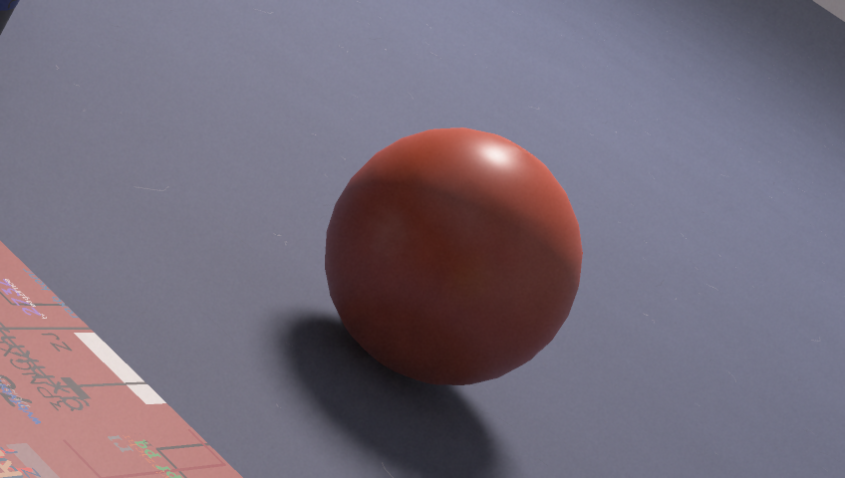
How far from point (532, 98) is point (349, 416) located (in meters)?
0.454

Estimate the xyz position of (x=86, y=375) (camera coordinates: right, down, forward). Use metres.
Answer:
(-0.046, 0.019, 0.240)

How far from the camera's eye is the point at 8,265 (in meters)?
0.257

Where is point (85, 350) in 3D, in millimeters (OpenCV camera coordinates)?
(-47, 15, 246)

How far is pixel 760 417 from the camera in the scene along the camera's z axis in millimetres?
532

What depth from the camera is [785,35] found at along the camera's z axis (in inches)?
84.52

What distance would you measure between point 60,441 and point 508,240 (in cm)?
16.0

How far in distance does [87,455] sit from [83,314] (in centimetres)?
11.2

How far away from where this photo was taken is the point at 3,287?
0.818 ft

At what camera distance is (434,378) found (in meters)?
0.380

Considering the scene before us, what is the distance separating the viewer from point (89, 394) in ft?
0.771

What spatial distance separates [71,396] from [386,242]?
0.141 metres

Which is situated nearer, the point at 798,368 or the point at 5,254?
the point at 5,254

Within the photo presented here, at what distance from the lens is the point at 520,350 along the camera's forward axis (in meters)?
0.376

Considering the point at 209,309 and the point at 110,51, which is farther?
the point at 110,51

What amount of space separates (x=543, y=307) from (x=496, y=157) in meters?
0.033

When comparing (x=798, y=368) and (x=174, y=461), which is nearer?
(x=174, y=461)

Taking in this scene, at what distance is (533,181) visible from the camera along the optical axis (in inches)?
14.72

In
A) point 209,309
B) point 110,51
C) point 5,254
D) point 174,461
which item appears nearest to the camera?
point 174,461

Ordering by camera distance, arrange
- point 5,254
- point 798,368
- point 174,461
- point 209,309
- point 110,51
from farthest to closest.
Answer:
point 798,368 > point 110,51 > point 209,309 > point 5,254 > point 174,461

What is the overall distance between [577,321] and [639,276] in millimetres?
98

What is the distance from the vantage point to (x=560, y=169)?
69.0 centimetres

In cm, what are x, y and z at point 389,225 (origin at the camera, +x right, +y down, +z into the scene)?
(-0.7, -0.3, 36.6)
